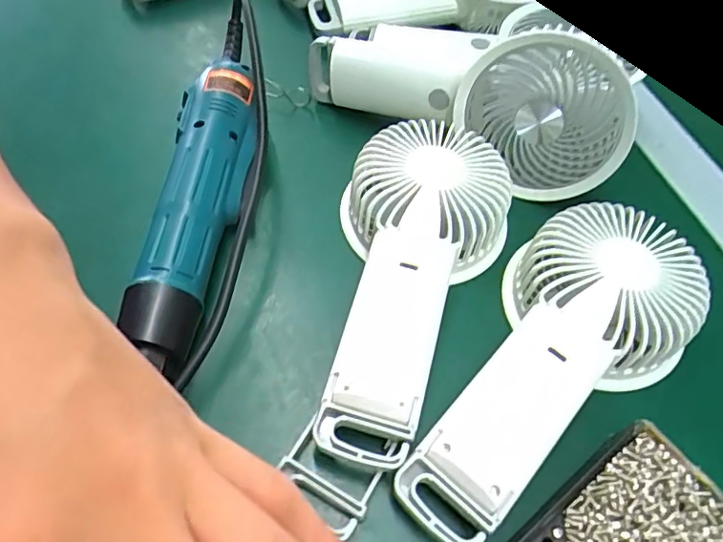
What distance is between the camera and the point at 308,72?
0.328 meters

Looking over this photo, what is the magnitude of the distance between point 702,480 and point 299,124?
11.11 inches

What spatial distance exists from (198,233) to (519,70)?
0.183 meters

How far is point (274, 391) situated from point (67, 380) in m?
0.116

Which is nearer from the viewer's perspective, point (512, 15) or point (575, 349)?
point (575, 349)

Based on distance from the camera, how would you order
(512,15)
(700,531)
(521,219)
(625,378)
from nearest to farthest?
(700,531) → (625,378) → (521,219) → (512,15)

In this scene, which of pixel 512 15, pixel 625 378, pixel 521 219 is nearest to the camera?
pixel 625 378

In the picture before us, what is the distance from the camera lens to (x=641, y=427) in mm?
223

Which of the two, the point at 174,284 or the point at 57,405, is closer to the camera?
the point at 57,405

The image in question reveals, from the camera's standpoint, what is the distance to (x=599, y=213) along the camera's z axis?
0.277 metres

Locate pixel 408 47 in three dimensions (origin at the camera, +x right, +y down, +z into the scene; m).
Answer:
(0.034, -0.161, 0.394)

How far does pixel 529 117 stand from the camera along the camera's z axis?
300 millimetres

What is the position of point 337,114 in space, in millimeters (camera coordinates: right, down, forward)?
(-15, -100, 350)

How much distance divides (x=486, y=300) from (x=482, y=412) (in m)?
0.079

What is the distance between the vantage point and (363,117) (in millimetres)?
344

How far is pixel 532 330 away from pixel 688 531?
0.302ft

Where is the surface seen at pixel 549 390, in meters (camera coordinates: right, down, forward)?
(0.076, 0.049, 0.223)

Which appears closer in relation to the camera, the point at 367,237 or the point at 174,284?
the point at 174,284

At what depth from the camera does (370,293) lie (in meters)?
0.253

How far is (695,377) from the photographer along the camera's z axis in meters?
0.674

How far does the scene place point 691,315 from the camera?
0.788ft

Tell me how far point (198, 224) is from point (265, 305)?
58 millimetres

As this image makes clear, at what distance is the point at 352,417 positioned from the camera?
0.220m
